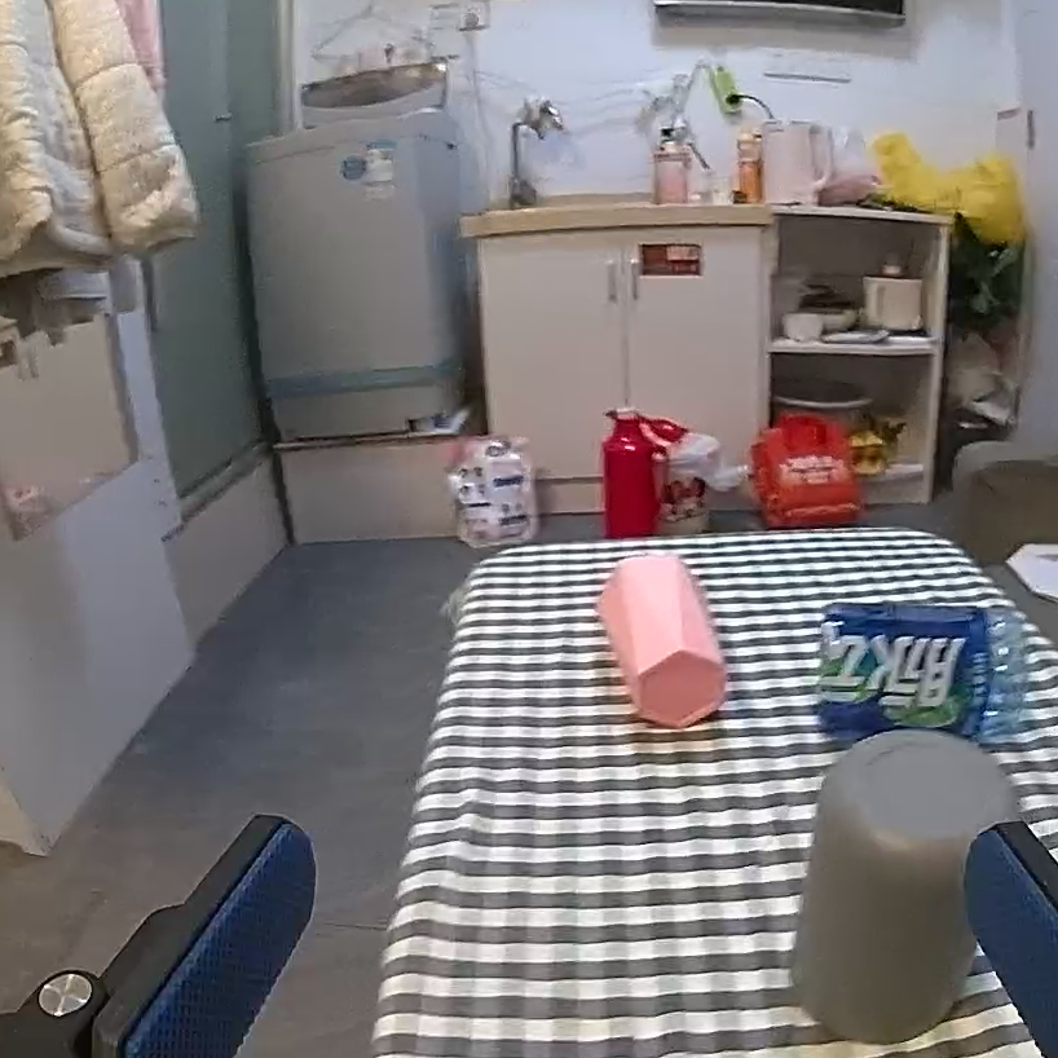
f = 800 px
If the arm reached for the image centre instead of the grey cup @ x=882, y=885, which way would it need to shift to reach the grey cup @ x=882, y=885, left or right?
Right.
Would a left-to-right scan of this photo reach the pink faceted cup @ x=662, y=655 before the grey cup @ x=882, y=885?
Yes.
